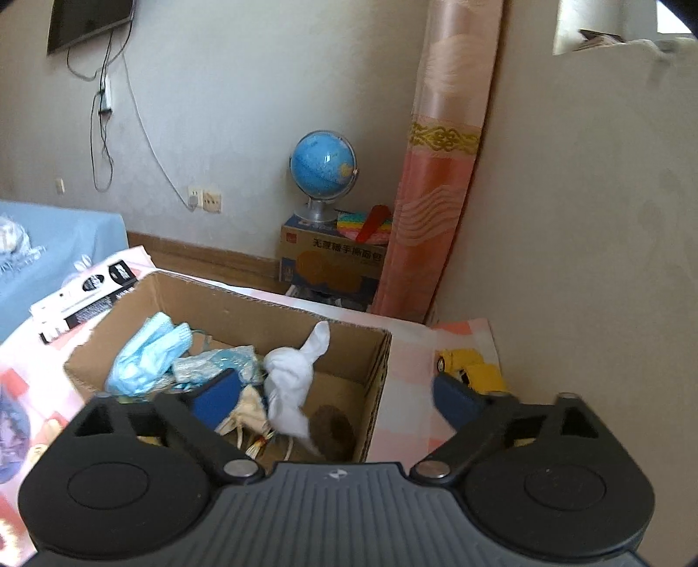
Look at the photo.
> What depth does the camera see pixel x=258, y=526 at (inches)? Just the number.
1.6
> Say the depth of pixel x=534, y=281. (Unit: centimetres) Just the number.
29.6
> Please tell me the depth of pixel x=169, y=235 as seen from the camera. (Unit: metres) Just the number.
1.371
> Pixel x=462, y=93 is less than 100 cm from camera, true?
yes
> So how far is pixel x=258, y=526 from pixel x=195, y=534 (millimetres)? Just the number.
11
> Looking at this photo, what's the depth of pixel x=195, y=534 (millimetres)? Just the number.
38
